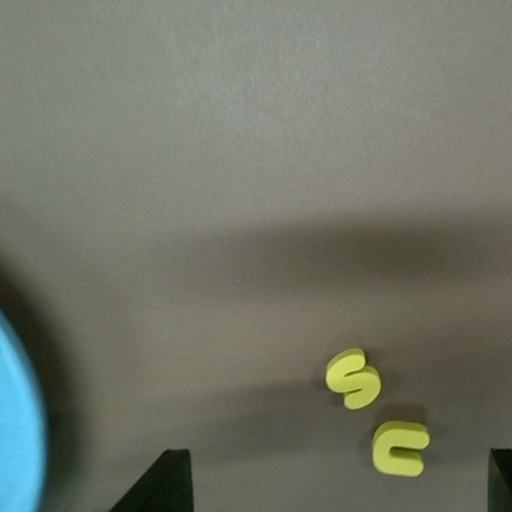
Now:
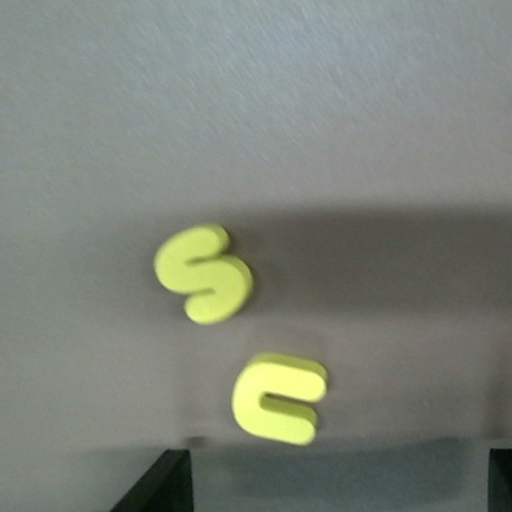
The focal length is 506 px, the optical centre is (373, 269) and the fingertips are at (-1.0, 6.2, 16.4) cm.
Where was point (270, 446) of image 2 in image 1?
[396, 479]
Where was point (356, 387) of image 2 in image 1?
[446, 437]
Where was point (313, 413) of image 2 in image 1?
[422, 456]
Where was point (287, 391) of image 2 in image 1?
[406, 444]
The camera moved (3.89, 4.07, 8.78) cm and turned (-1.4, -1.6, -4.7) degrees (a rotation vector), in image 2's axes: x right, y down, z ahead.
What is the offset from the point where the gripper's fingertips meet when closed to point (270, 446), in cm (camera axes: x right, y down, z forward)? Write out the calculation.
In image 1: (396, 479)
Lens distortion: small
Without the rotation = (396, 479) rotated by (1.4, 1.6, 4.7) degrees = (393, 467)
Shift in x = 393 - 270 = 123 px
Pixels from centre = 393 - 373 = 20 px
Depth = (focal length * move right - pixels from centre * move ahead) / shift = (506 * 3.89 - 20 * 8.78) / 123 = (1968.34 - 175.6) / 123 = 1792.74 / 123 = 14.6 cm
Right of the camera = (x - centre x) * depth / focal length = (270 - 373) * 14.6 / 506 = -3.0 cm
Down from the camera = (y - centre y) * depth / focal length = (446 - 269) * 14.6 / 506 = 5.1 cm
From the fingertips = (right, down, depth) - fingertips = (-3.0, 5.1, 14.6) - (-1.0, 6.2, 16.4) = (-2.0, -1.1, -1.8) cm
Would closing now pinch that exact spot? maybe
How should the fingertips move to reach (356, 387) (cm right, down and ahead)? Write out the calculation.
In image 1: (446, 437)
Lens distortion: small
Without the rotation = (446, 437) rotated by (1.4, 1.6, 4.7) degrees = (446, 430)
Shift in x = 446 - 356 = 90 px
Pixels from centre = 446 - 373 = 73 px
Depth = (focal length * move right - pixels from centre * move ahead) / shift = (506 * 3.89 - 73 * 8.78) / 90 = (1968.34 - 640.94) / 90 = 1327.4 / 90 = 14.7 cm
Right of the camera = (x - centre x) * depth / focal length = (356 - 373) * 14.7 / 506 = -0.5 cm
Down from the camera = (y - centre y) * depth / focal length = (387 - 269) * 14.7 / 506 = 3.4 cm
From the fingertips = (right, down, depth) - fingertips = (-0.5, 3.4, 14.7) - (-1.0, 6.2, 16.4) = (0.5, -2.8, -1.7) cm
Would closing now pinch that exact spot? no
